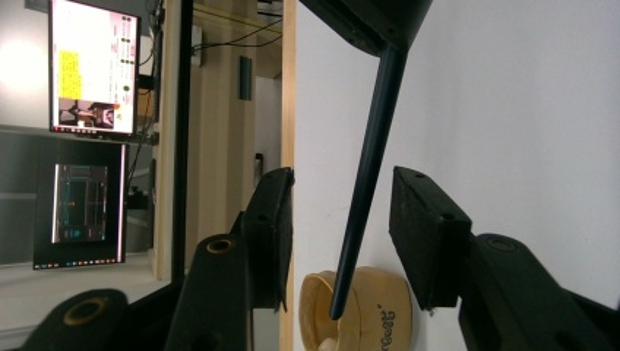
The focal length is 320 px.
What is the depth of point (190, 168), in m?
1.417
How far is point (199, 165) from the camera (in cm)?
143.7
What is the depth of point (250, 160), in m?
1.564
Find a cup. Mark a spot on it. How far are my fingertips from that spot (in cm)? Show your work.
Where the fingertips would meet: at (339, 193), depth ≈ 11.2 cm
Cup: at (366, 313), depth ≈ 24.5 cm
Forward = object depth − fingertip depth = 24.5 − 11.2 = 13.3 cm
Right of the fingertips ≈ 3.4 cm
Down from the fingertips ≈ 10.1 cm
Straight-line distance = √(forward² + right² + down²) = √(13.3² + 3.4² + 10.1²) = 17.0 cm
